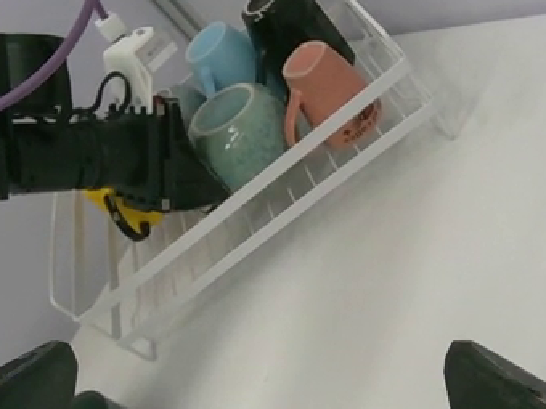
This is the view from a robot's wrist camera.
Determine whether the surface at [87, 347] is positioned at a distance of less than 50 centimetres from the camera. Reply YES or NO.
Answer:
NO
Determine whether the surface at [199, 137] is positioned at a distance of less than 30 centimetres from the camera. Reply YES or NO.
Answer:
NO
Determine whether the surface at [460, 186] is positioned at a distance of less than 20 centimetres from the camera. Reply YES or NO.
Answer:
NO
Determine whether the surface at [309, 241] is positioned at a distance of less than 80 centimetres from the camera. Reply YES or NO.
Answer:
YES
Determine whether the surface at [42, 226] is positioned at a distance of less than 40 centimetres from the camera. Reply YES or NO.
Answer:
NO
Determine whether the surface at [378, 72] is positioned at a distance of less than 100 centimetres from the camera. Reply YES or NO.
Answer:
YES
